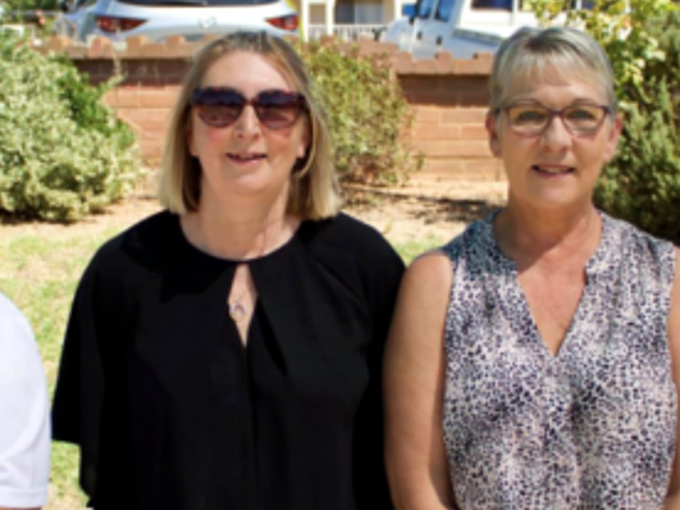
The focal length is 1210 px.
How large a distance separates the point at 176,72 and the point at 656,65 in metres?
3.71

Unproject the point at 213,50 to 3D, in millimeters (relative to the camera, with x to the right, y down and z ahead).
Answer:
(-294, -473, 2827)

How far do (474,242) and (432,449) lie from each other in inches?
18.6

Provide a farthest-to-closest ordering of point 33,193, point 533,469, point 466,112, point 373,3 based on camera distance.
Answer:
point 373,3, point 466,112, point 33,193, point 533,469

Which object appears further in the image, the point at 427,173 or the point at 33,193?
the point at 427,173

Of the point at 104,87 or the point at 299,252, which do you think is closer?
the point at 299,252

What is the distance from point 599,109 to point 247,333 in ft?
2.98

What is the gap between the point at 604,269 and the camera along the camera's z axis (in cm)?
263

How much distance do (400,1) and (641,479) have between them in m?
40.8

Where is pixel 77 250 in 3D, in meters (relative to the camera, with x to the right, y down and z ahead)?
(-1.55, -0.03, 7.15)

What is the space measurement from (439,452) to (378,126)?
6225mm

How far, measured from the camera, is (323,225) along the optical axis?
9.47ft

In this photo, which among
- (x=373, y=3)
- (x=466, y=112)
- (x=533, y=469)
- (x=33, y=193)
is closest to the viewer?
(x=533, y=469)

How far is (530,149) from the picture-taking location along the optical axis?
2.60m

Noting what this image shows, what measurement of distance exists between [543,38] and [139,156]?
640 cm

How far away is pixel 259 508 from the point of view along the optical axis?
2.61 meters

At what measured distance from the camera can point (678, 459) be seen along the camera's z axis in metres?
2.58

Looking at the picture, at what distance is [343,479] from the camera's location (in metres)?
2.64

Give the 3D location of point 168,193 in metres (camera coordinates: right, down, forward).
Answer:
(-0.41, -0.15, 2.88)

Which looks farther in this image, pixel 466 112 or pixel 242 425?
pixel 466 112

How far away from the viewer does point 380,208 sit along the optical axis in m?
8.27

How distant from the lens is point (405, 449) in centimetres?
257

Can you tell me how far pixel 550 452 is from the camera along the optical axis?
2509mm
